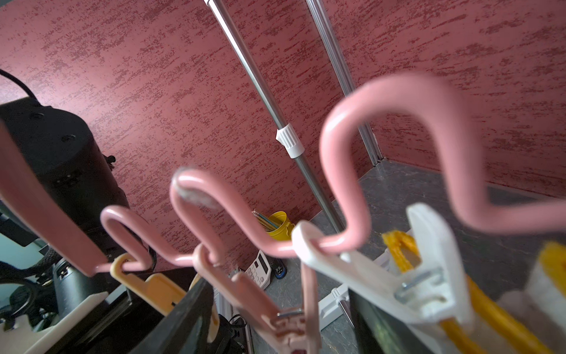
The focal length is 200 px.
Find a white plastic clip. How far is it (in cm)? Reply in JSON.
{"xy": [286, 137], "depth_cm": 32.1}
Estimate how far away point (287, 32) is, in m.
0.668
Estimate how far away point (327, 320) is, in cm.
45.5
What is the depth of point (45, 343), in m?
0.110
